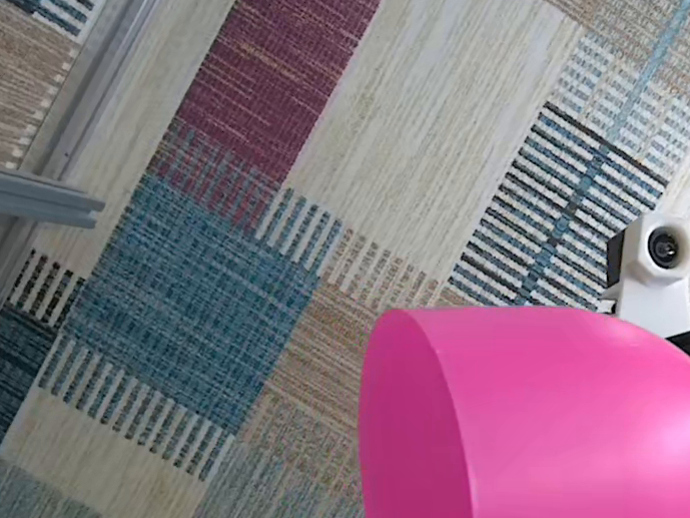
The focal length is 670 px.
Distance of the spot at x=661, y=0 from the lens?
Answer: About 69.6cm.
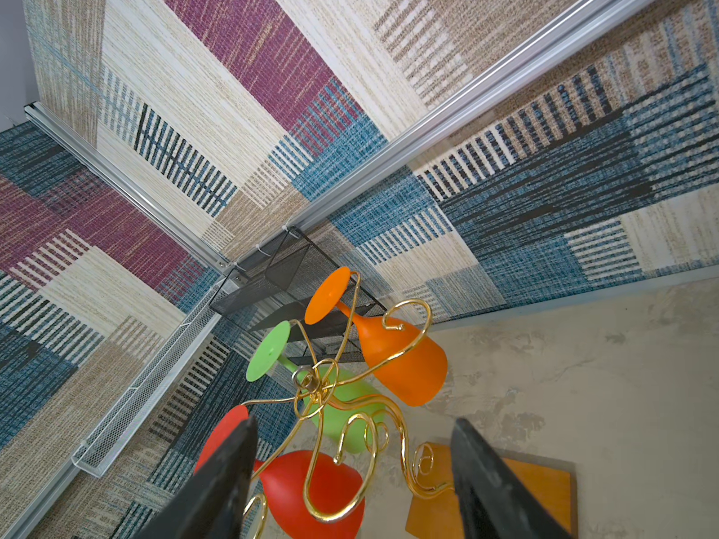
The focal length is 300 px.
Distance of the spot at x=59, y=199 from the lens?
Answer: About 68.6cm.
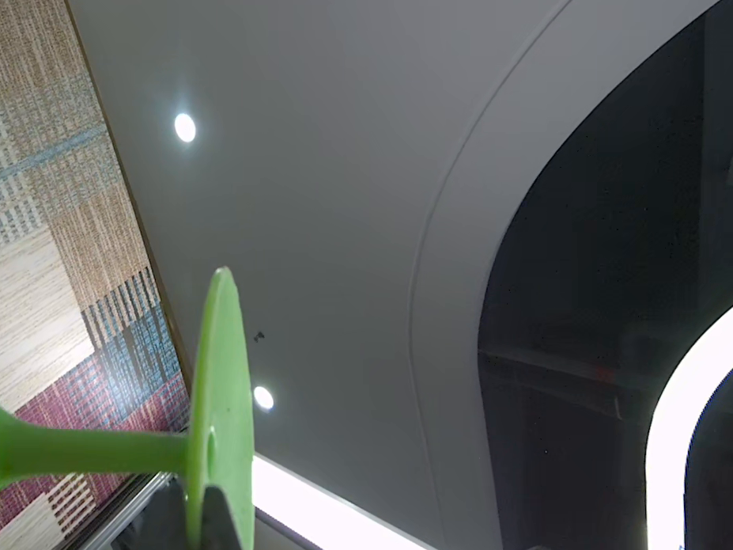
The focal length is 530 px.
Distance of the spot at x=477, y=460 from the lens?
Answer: About 245.5cm.
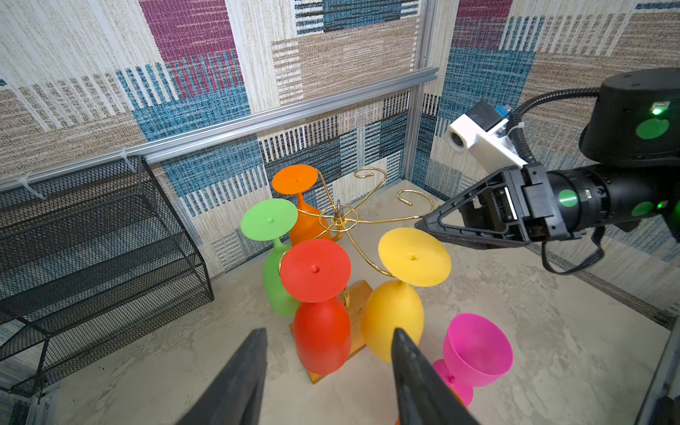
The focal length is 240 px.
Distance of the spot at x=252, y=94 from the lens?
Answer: About 54.0cm.
